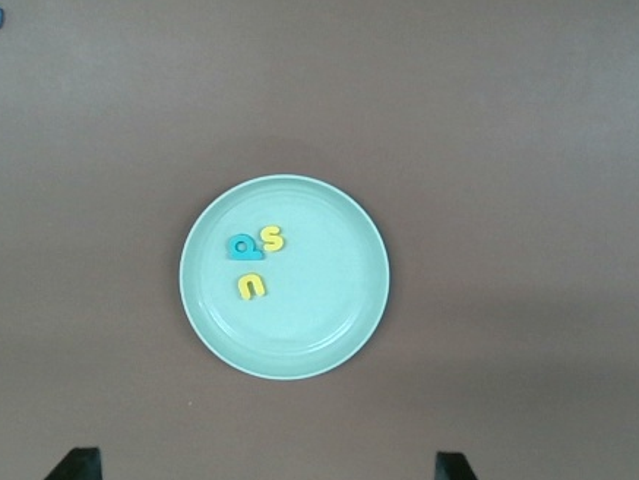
Operator: Is 73 cm more than the distance from the fingertips to the green plate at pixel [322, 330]? (Y/N)
Robot: Y
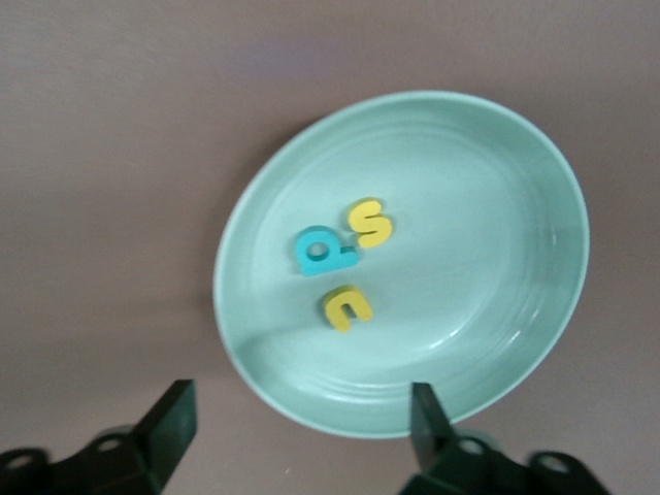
Operator: Is 28 cm more than the distance from the fingertips to the green plate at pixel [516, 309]? (Y/N)
Robot: Y
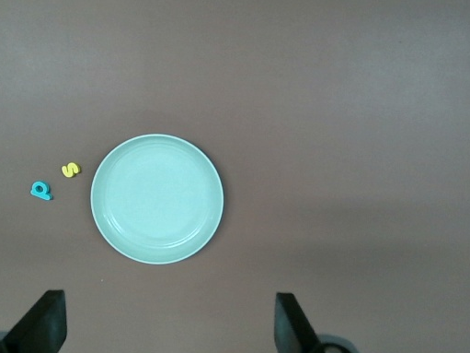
Operator: Is 20 cm more than the distance from the fingertips to the green plate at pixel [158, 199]? (Y/N)
Robot: N
